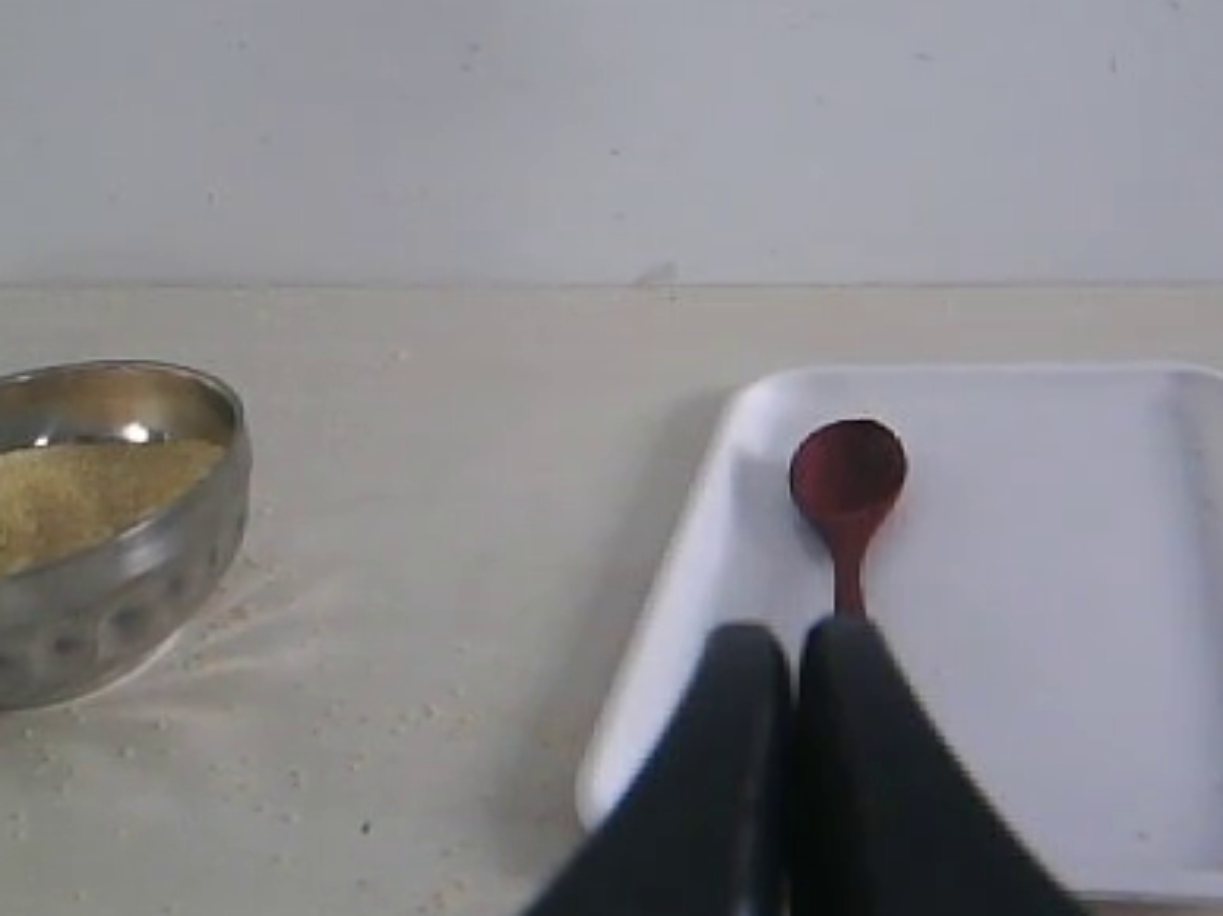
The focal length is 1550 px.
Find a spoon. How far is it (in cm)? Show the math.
Position in the image: (848, 475)
Edge pixels: (790, 497), (880, 524)
Size in the image = sqrt((880 - 790)^2 + (524 - 497)^2) = 94 px
Real size: about 3.2 cm
Distance from the camera = focal length * real size / size in the image = 1550 * 3.2 / 94 = 52.8 cm
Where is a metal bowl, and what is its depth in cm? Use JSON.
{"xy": [33, 636], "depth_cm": 44.2}
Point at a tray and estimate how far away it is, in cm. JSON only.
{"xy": [1085, 601], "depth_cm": 48.3}
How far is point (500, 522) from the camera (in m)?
0.554
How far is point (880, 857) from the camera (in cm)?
8.3
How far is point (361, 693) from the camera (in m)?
0.473
